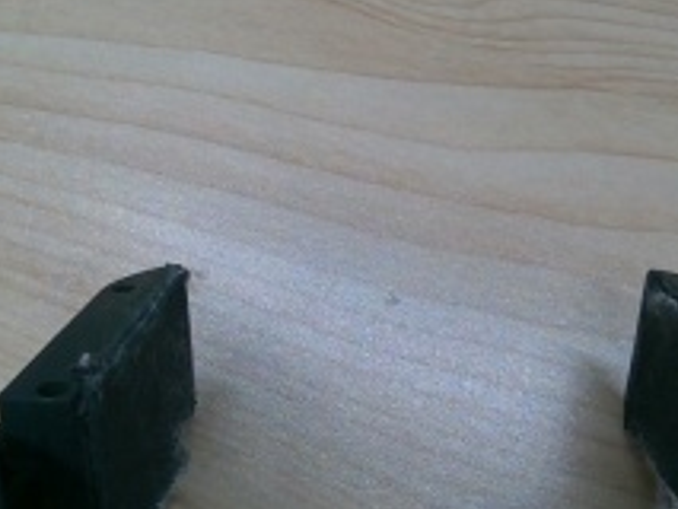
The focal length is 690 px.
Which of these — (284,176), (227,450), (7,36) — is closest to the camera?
(227,450)

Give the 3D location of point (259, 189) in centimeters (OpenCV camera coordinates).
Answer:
(-1.4, -1.2, 12.6)

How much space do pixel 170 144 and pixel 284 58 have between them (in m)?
0.03

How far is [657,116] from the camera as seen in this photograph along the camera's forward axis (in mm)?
134

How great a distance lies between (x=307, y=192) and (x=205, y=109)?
0.03 metres

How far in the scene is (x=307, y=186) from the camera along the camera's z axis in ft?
0.41

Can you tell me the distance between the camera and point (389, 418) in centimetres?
10.3

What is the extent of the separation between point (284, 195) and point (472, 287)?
3.7 centimetres

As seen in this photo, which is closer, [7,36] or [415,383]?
[415,383]

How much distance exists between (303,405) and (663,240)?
68 millimetres

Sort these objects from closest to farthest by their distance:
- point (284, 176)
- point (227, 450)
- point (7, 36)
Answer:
1. point (227, 450)
2. point (284, 176)
3. point (7, 36)

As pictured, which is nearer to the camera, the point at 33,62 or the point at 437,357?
the point at 437,357

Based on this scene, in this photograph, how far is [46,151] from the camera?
132mm

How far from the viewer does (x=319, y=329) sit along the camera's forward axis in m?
0.11

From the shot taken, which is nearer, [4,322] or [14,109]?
[4,322]

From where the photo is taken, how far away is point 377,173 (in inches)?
5.02

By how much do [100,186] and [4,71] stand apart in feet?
0.12

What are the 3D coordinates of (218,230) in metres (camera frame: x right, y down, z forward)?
(-0.021, -0.004, 0.122)

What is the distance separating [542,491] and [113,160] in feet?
0.31

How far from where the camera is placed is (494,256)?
4.64 inches

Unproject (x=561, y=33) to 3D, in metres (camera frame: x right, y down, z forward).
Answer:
(0.047, -0.046, 0.146)

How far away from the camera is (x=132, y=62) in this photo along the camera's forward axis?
0.14 metres

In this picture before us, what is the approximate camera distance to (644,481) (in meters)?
0.10
